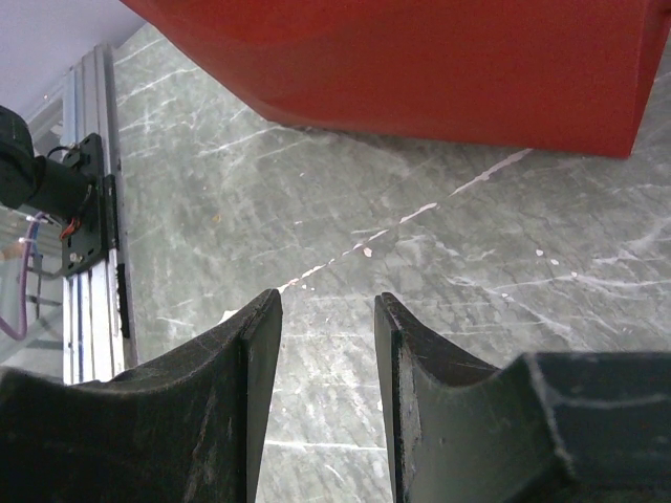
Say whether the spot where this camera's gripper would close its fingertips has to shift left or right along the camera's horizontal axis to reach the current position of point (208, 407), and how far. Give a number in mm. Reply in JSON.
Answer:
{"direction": "left", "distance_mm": 19}

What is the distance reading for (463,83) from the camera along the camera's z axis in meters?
0.224

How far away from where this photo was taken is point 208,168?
0.439 meters

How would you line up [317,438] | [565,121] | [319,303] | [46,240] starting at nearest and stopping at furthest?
1. [565,121]
2. [317,438]
3. [319,303]
4. [46,240]

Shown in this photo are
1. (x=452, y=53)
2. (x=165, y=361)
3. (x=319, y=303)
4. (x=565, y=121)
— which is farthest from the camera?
(x=319, y=303)

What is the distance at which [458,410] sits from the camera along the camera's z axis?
0.046 meters

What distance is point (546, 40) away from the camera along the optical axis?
7.01 inches

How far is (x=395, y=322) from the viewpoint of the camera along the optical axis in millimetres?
108

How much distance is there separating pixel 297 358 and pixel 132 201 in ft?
0.998

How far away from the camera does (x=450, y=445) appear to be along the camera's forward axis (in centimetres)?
5.6

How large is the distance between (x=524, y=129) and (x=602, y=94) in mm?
53

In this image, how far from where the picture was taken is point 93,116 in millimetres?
585

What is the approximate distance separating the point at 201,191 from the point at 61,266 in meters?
0.226

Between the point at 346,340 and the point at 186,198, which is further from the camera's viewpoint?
the point at 186,198

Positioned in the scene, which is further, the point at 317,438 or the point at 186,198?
the point at 186,198

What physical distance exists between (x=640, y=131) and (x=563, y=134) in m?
0.057

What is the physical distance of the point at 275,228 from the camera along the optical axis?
371mm

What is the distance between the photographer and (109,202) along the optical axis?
0.499 meters

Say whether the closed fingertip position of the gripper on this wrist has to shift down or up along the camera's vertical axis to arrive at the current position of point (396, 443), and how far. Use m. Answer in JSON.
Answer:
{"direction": "down", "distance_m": 0.025}

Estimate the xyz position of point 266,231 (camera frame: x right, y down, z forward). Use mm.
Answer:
(-69, -16, 375)

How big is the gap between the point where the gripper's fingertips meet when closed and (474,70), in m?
0.143

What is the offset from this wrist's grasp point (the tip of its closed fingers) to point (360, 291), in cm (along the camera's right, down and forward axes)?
(1.6, 1.6, 16.5)

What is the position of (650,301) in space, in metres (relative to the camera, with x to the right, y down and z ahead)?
(0.174, 0.030, 0.231)

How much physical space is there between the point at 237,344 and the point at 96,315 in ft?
1.417

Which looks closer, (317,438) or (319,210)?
(317,438)

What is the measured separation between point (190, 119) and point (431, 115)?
1.070 feet

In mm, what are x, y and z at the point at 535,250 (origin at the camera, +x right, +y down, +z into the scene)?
(125, 2, 267)
